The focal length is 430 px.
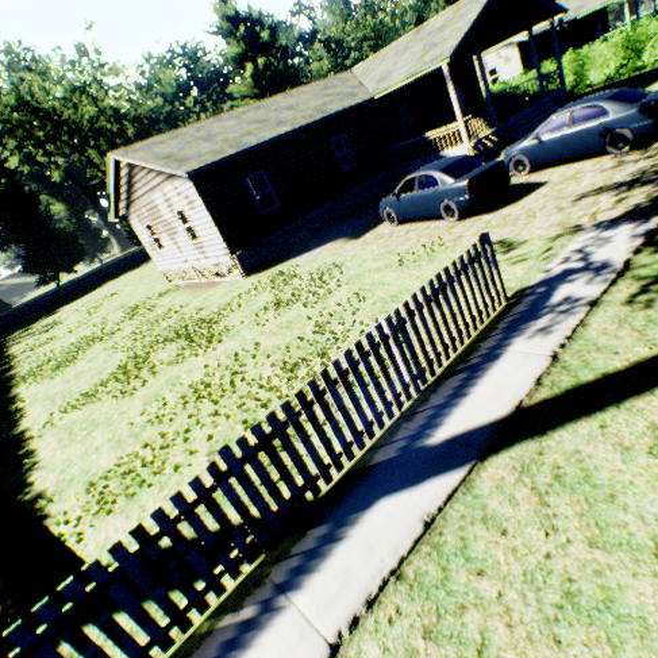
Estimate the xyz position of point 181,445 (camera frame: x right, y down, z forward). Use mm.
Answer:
(-2538, 2015, 7744)

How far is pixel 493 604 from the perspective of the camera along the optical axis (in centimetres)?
316

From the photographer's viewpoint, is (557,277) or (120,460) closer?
(557,277)

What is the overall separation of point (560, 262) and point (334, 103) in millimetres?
16110

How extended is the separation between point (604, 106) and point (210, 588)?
1432 centimetres

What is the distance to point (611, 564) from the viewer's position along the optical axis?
303 cm

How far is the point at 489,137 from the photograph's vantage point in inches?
761

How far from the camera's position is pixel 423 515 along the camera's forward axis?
4.13m

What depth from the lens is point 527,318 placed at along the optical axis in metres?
6.31

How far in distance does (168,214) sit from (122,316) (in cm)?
610

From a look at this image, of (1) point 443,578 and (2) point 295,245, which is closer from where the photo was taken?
(1) point 443,578

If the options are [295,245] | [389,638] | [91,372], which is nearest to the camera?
[389,638]

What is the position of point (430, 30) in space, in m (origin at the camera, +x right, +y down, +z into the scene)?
(4.94, -14.45, 20.41)

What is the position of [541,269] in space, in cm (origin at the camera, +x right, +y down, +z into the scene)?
(380, -107, 748)

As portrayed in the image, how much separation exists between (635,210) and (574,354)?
492 cm

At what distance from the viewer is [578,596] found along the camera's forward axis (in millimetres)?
2955

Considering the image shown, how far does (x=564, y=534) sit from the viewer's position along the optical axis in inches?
132

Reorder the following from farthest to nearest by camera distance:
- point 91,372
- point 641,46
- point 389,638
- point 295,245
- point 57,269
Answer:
point 57,269 → point 641,46 → point 295,245 → point 91,372 → point 389,638

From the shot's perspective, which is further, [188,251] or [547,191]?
[188,251]

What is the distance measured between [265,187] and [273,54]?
45627mm

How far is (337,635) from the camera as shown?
11.5 feet

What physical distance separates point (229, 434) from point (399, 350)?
3.41 metres

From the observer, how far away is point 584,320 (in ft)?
18.5
